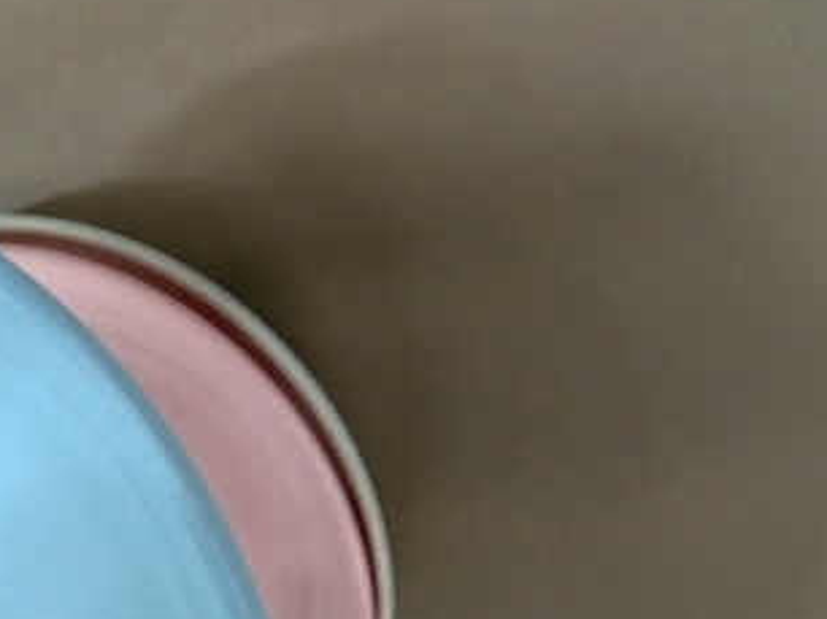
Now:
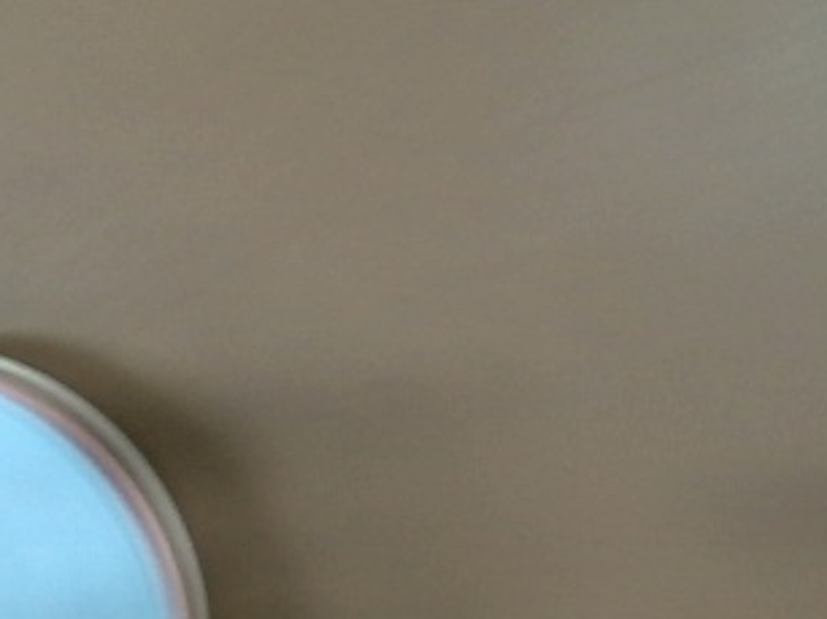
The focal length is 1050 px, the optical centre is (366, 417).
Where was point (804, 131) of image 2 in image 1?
out of view
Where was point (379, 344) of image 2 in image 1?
[585, 166]
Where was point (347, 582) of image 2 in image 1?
[562, 487]
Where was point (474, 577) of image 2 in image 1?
[736, 471]
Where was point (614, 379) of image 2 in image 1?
out of view
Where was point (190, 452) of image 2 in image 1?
[342, 337]
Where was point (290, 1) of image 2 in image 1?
out of view
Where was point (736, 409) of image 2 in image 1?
out of view
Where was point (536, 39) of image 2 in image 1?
out of view
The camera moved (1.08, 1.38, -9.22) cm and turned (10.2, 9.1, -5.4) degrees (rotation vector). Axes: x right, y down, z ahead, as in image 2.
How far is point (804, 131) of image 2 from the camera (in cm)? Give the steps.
In image 1: out of view, so can't triangulate
Estimated depth ≈ 32.7 cm
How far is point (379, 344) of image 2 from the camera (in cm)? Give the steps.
In image 1: (585, 166)
Lens distortion: small
Corrected for the turn = (585, 166) rotated by (-10.2, -9.1, 5.4) degrees = (425, 374)
Disparity in x = 425 - 379 = 46 px
Pixels from centre = 425 - 366 = 59 px
Depth = (focal length × move right - pixels from centre × move ahead) / disparity = (1050 × 1.08 - 59 × (-9.22)) / 46 = (1134 - (-543.98)) / 46 = 1677.98 / 46 = 36.5 cm
